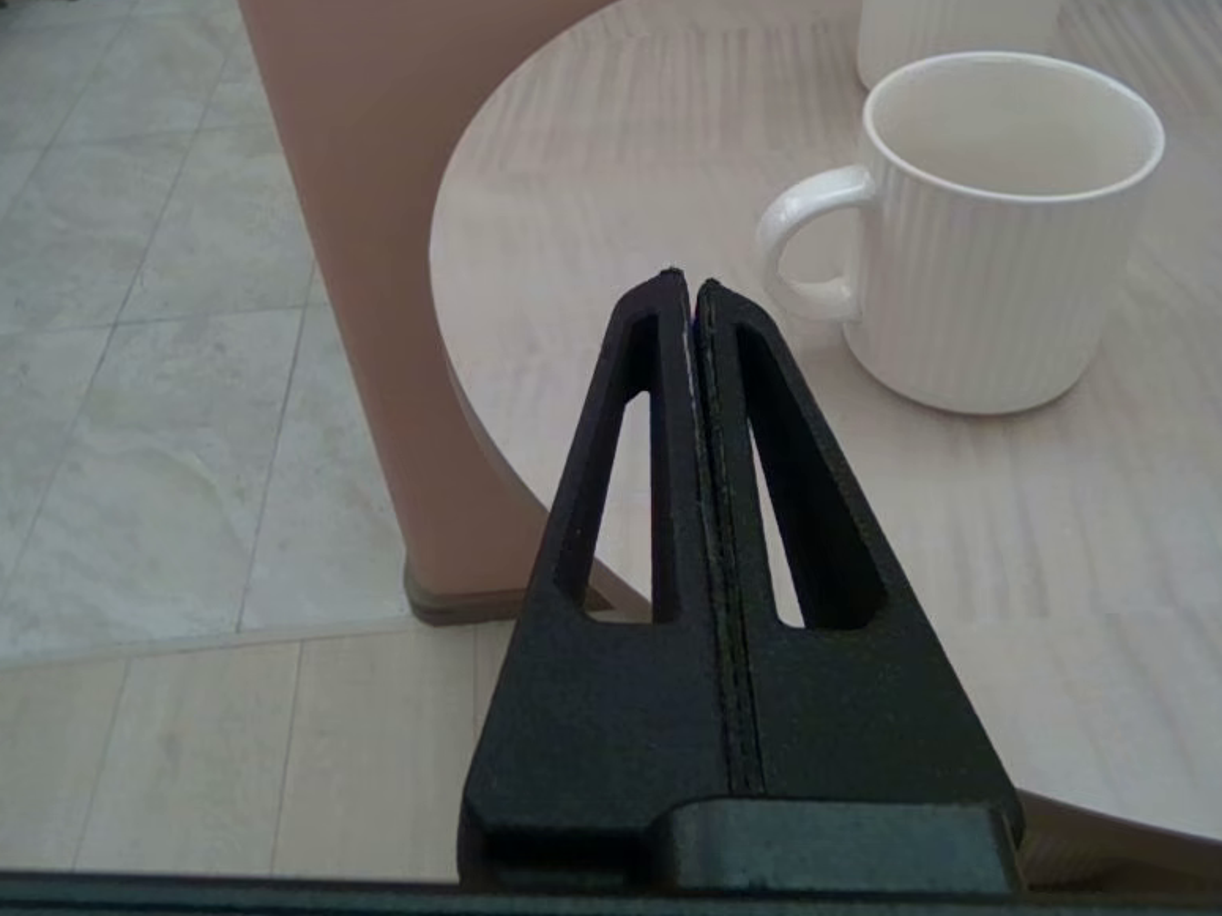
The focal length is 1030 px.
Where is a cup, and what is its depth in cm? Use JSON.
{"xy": [979, 306], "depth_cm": 31.2}
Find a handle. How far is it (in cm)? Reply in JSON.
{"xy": [839, 188], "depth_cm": 31.9}
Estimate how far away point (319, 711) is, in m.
1.020
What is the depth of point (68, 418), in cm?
129.3
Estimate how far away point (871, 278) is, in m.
0.331
